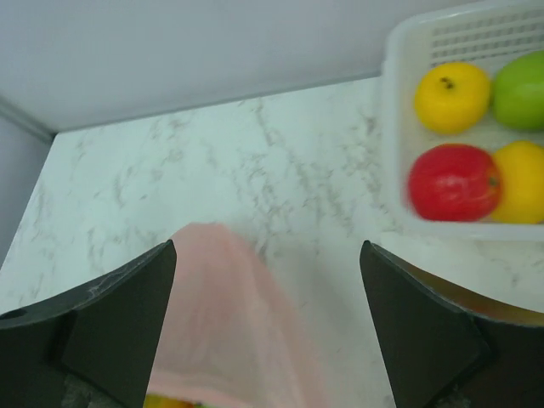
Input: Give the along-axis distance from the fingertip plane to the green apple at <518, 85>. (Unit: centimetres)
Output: 22.5 centimetres
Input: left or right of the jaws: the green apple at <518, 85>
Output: right
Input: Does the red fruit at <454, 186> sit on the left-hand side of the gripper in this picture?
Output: no
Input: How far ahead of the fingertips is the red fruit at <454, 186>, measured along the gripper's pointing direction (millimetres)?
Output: 114 millimetres
